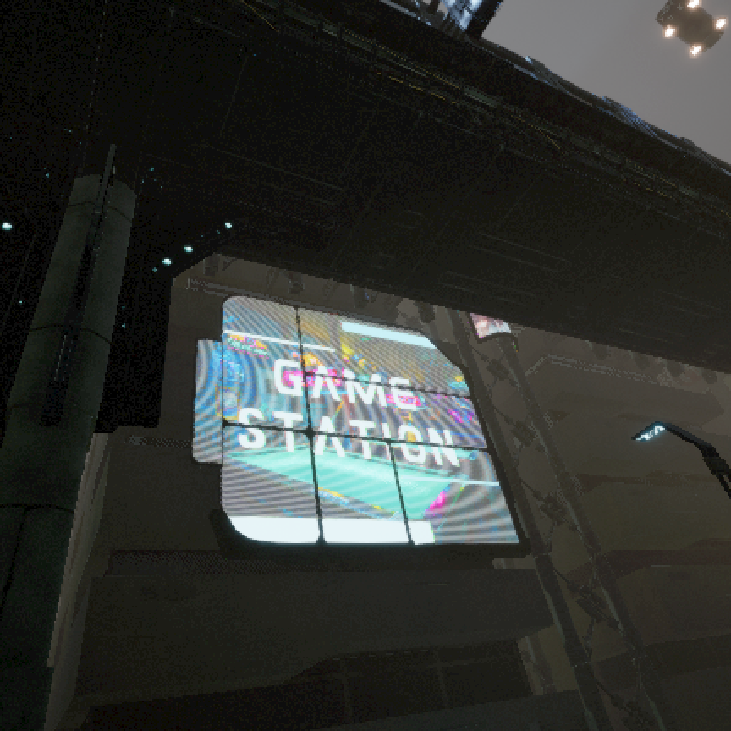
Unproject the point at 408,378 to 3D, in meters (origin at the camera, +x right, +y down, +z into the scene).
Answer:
(1.46, 0.37, 18.72)

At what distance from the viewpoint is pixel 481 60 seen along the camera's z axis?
30.1 ft

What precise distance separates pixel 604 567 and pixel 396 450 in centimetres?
850

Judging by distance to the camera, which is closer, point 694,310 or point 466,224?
point 466,224

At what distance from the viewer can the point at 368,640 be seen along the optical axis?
1328 cm

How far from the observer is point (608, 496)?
20623mm

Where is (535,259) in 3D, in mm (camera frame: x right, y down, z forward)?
(3949, -2498, 12515)

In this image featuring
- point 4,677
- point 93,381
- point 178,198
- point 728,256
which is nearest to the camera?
point 4,677

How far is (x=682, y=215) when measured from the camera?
1234 cm

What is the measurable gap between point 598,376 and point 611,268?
43.0 ft

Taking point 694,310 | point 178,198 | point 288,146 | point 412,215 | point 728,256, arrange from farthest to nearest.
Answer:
point 694,310 → point 728,256 → point 412,215 → point 288,146 → point 178,198

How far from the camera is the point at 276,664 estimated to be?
1200cm

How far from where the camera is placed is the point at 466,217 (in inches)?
437

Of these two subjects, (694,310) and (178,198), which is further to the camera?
(694,310)

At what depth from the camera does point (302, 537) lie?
13572mm

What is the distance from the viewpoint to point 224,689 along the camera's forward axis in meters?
12.3

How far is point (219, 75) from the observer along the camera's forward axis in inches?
311

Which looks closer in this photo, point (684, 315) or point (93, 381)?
point (93, 381)

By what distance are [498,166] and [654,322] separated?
815cm

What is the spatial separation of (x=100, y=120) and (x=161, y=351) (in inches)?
166

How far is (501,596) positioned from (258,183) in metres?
12.7

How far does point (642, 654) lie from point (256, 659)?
40.4 ft

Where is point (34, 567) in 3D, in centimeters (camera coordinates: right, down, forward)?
(-251, 151, 421)
